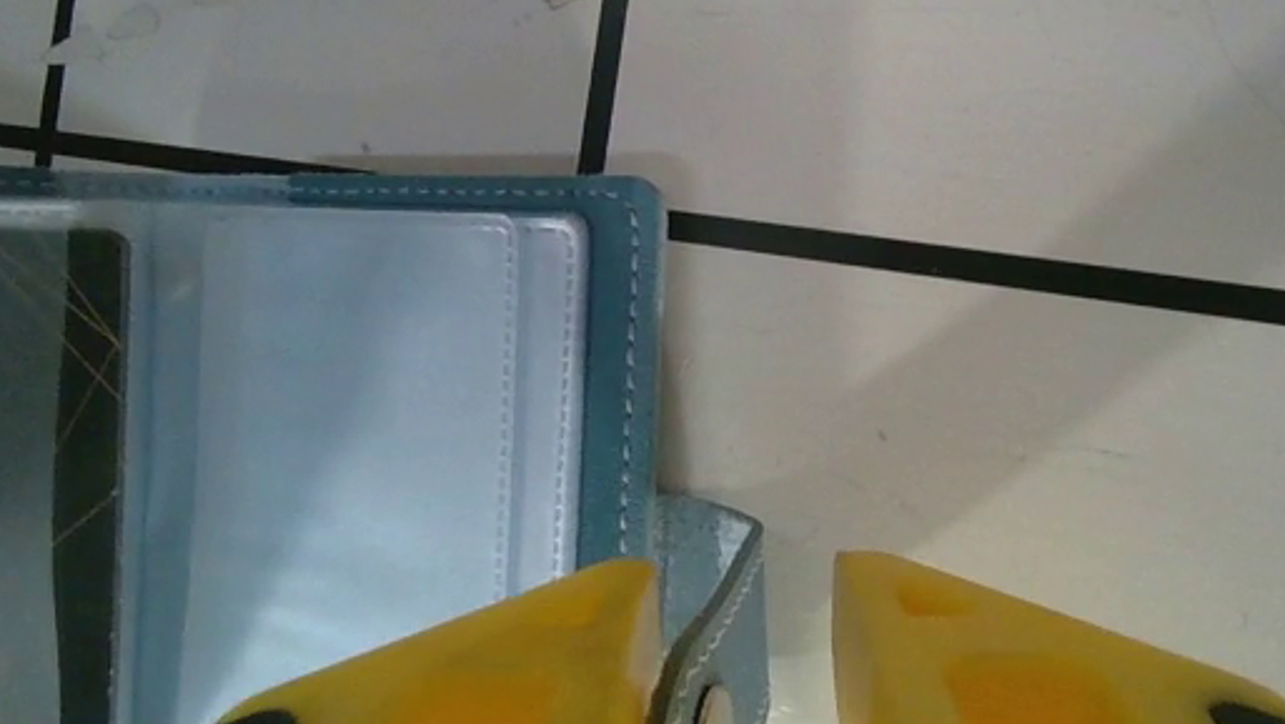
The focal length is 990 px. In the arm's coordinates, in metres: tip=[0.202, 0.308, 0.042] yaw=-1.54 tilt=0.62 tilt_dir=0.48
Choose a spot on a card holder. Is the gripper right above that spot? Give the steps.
Card holder: at (384, 379)
Where the gripper would land: (818, 542)
Gap right in the picture ≈ -0.055 m
Gap up in the picture ≈ 0.021 m
Picture right, in the arm's axes = (cos(yaw), sin(yaw)) = (cos(-1.54), sin(-1.54)) = (0.031, -1.000)
Picture up, in the arm's axes = (-sin(yaw), cos(yaw)) = (1.000, 0.031)
Move = gap right × picture right + gap up × picture up = -0.055 × (0.031, -1.000) + 0.021 × (1.000, 0.031) = (0.019, 0.056) m
New position = tip + move = (0.202, 0.308) + (0.019, 0.056) = (0.221, 0.364) m
Length of the move = √(0.019² + 0.056²) = 0.059 m
Lined up (within 0.02 m)? 0.059 ≥ 0.02, so no
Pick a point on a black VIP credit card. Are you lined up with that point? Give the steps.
Black VIP credit card: at (23, 309)
Where the gripper would land: (818, 542)
Gap right in the picture ≈ -0.108 m
Gap up in the picture ≈ 0.031 m
Picture right, in the arm's axes = (cos(yaw), sin(yaw)) = (cos(-1.54), sin(-1.54)) = (0.031, -1.000)
Picture up, in the arm's axes = (-sin(yaw), cos(yaw)) = (1.000, 0.031)
Move = gap right × picture right + gap up × picture up = -0.108 × (0.031, -1.000) + 0.031 × (1.000, 0.031) = (0.028, 0.109) m
New position = tip + move = (0.202, 0.308) + (0.028, 0.109) = (0.230, 0.417) m
Length of the move = √(0.028² + 0.109²) = 0.113 m
Lined up (within 0.02 m)? 0.113 ≥ 0.02, so no
